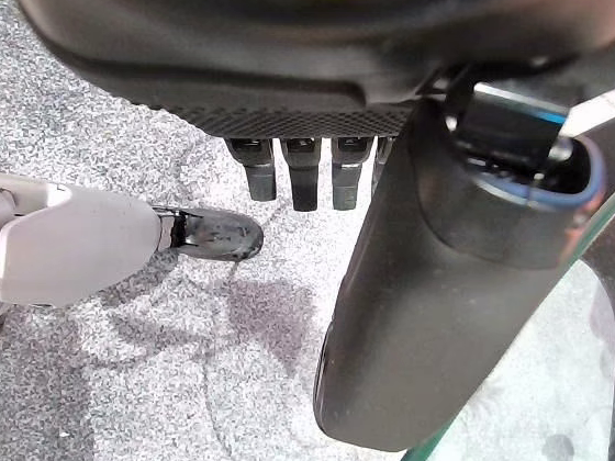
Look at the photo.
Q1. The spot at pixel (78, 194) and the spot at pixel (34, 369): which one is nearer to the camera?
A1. spot at pixel (78, 194)

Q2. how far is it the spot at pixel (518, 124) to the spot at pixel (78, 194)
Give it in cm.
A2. 21.3

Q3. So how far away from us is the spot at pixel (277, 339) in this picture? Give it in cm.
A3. 46.3

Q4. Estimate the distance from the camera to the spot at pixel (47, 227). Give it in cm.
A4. 16.3

